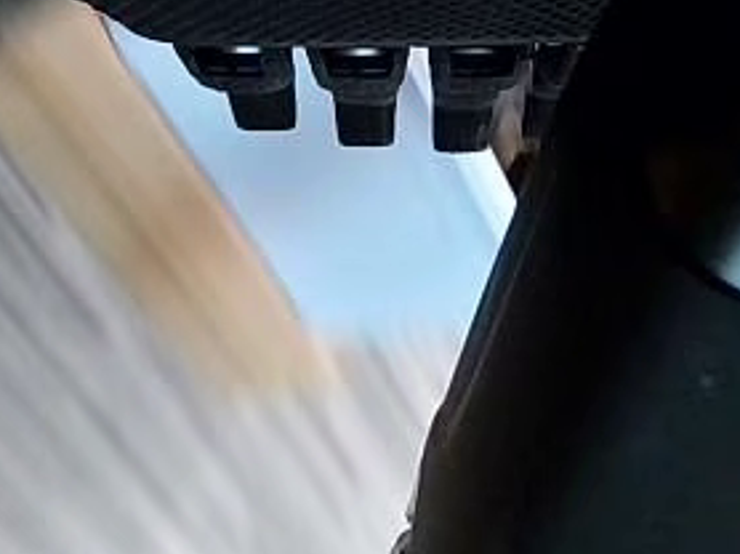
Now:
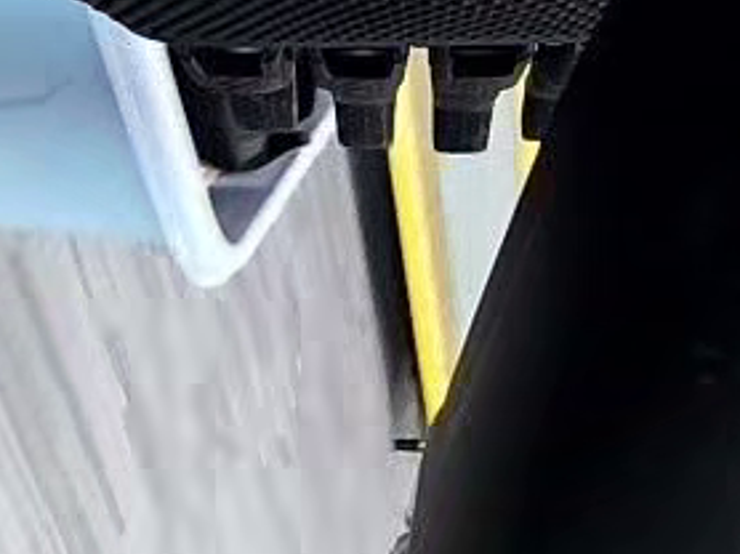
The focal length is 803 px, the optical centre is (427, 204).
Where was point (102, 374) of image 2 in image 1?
hidden
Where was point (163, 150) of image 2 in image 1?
hidden
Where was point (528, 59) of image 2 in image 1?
on the gripper
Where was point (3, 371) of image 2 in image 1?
[395, 436]
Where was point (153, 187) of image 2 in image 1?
hidden
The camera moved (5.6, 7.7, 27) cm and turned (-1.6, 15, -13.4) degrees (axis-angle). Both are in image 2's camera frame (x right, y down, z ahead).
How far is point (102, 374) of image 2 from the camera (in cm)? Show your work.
In image 1: hidden, so can't triangulate
Depth: about 124.1 cm
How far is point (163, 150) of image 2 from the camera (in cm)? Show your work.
In image 1: hidden, so can't triangulate
Depth: about 50.0 cm
